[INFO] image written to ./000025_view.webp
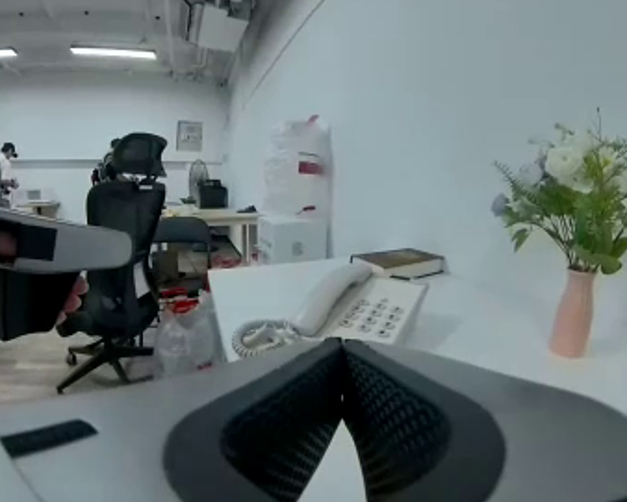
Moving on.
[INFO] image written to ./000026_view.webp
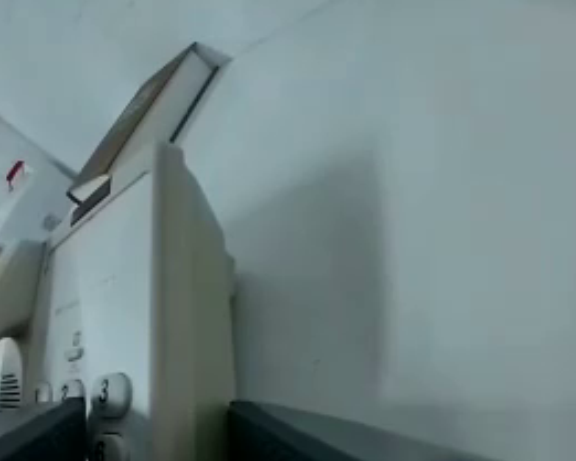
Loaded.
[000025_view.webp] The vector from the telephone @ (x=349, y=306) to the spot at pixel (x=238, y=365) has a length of 367 millimetres.
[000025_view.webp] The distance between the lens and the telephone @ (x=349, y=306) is 447 millimetres.
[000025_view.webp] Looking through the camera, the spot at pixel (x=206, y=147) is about 5170 millimetres away.
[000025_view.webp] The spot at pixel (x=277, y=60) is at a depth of 2172 millimetres.
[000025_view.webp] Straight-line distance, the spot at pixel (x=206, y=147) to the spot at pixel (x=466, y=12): 5469 millimetres.
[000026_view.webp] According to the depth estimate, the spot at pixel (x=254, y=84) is 311 millimetres from the camera.
